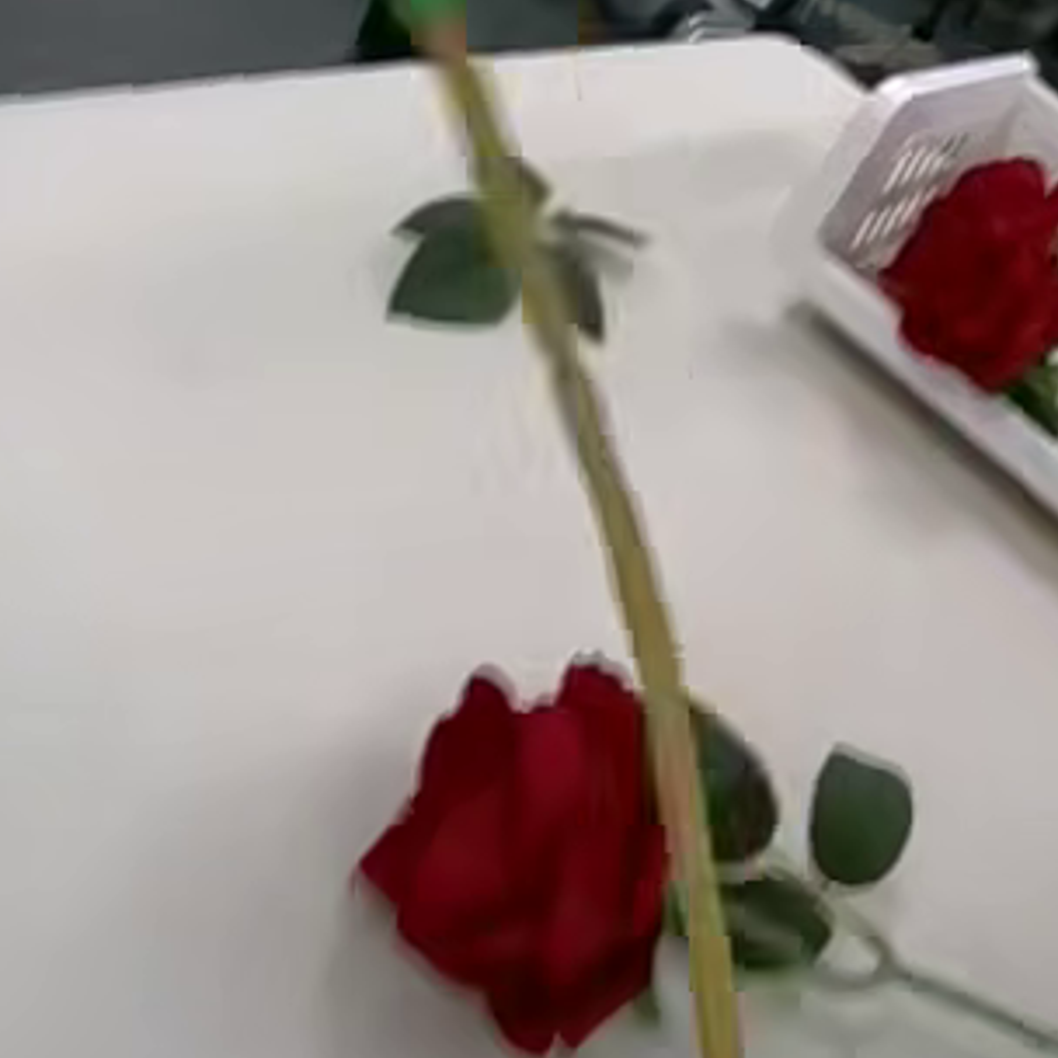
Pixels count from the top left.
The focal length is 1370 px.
Work out whether the red flower at (544, 864) or the large green leaf at (857, 819) is the more distant one.

the large green leaf

